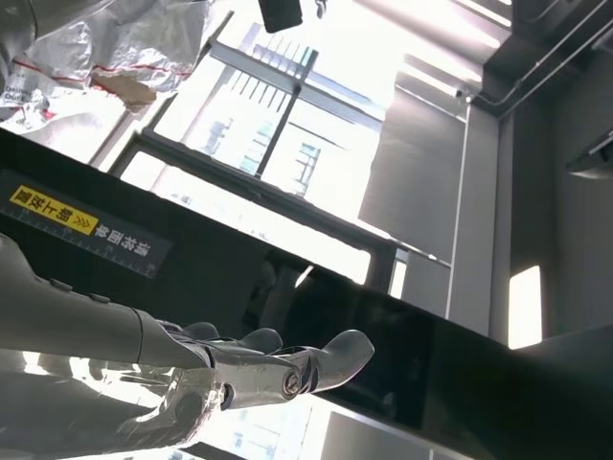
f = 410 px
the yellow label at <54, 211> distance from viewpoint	40 centimetres
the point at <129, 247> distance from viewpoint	41 centimetres
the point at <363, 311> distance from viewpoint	49 centimetres
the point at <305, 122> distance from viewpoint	356 centimetres
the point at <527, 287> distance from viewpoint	233 centimetres
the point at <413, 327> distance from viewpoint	50 centimetres
